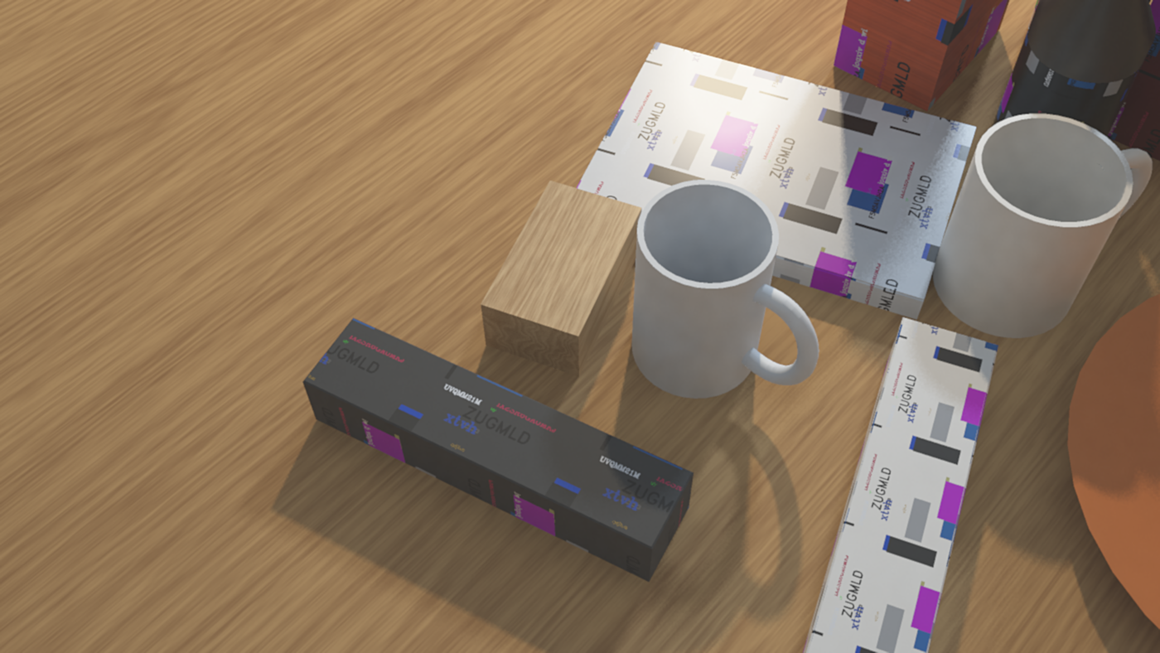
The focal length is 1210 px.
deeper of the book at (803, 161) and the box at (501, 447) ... book
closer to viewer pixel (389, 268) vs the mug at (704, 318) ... mug at (704, 318)
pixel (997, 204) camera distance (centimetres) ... 59
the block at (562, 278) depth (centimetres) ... 63
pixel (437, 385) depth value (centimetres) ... 59
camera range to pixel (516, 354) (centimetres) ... 64
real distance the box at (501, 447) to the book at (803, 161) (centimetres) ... 26
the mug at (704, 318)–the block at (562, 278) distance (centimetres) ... 9
